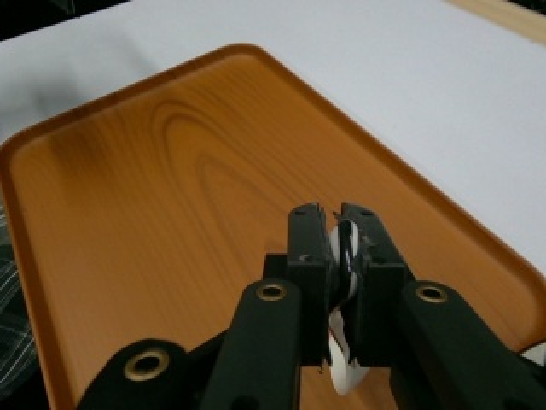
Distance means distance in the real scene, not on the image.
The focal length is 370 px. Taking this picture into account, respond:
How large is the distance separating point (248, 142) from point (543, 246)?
234mm

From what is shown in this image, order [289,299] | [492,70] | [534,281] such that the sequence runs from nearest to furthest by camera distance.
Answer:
1. [289,299]
2. [534,281]
3. [492,70]

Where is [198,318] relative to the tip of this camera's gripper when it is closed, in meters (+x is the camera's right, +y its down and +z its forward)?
(-0.061, 0.064, 0.121)

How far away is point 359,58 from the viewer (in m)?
0.385

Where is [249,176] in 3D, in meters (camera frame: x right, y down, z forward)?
(-0.018, -0.023, 0.299)

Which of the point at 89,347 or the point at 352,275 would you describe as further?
the point at 89,347

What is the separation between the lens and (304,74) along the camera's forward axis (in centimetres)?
37.9

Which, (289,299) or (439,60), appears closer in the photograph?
(289,299)

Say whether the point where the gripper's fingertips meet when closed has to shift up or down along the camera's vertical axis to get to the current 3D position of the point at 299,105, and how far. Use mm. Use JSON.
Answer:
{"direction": "up", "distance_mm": 100}

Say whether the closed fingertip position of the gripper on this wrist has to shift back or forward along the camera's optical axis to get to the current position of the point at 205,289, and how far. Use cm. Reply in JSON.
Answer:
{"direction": "forward", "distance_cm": 13.3}

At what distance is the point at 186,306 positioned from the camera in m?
0.239

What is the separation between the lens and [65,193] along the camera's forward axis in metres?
0.312

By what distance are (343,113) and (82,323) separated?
0.251 m

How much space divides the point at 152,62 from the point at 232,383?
435 millimetres

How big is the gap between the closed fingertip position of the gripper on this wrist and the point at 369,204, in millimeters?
167

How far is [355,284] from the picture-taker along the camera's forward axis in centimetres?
8.1

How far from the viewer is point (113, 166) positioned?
0.325 m

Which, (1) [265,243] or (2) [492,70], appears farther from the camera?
(2) [492,70]

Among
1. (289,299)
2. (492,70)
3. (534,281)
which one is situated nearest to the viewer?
(289,299)

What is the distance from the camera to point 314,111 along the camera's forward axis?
0.337 meters

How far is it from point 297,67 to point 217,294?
0.256 metres

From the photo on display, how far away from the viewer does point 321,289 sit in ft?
0.252

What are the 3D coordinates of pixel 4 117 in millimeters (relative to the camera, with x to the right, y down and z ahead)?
(-270, -89, 386)

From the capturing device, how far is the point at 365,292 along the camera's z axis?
7.5cm

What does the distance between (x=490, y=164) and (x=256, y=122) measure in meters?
0.198

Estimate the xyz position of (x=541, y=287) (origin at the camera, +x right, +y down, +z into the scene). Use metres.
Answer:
(0.159, 0.049, 0.209)

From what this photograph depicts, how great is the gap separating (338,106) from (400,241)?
152 millimetres
